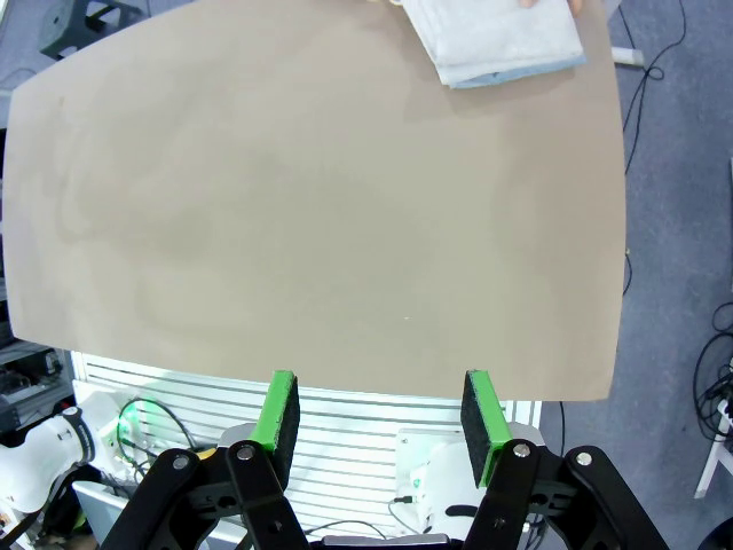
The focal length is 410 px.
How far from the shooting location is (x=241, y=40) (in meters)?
0.51

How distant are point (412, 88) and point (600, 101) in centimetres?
23.9

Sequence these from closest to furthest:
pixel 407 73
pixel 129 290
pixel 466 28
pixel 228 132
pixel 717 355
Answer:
pixel 466 28 → pixel 407 73 → pixel 228 132 → pixel 129 290 → pixel 717 355

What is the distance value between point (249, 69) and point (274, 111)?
0.08m

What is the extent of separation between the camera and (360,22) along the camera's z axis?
47.5 cm

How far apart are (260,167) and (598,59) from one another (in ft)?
1.54

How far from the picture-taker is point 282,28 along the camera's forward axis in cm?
49.8

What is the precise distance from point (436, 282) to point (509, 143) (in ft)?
0.63

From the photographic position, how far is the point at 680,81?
42.10 inches

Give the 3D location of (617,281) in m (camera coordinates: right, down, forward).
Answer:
(0.308, -0.003, 0.449)

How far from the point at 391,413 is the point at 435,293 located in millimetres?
277

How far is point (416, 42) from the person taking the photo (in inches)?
18.31

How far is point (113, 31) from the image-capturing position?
1481mm

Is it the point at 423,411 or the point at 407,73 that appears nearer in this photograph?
the point at 407,73

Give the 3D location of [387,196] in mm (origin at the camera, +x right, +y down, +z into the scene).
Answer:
(24, -106, 499)

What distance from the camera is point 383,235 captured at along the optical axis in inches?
19.95

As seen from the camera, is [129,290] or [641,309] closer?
[129,290]

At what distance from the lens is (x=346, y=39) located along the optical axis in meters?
0.48

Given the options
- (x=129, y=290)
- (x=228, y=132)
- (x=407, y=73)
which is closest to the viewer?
(x=407, y=73)

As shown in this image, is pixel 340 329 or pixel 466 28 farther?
pixel 340 329

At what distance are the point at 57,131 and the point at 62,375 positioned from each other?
1484mm

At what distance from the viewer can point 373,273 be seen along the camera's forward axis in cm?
51.5

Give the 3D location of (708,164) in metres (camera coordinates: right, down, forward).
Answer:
(1.228, -0.429, 1.091)
